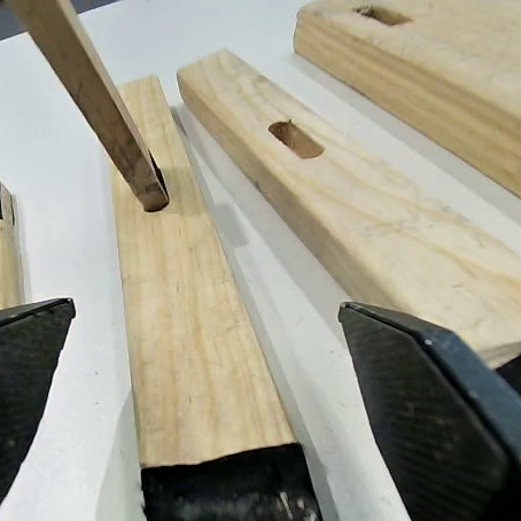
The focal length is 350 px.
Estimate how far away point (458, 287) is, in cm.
9.7
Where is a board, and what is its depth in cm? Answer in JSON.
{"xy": [394, 246], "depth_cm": 10.8}
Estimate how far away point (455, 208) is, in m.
0.135
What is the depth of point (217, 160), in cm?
17.9
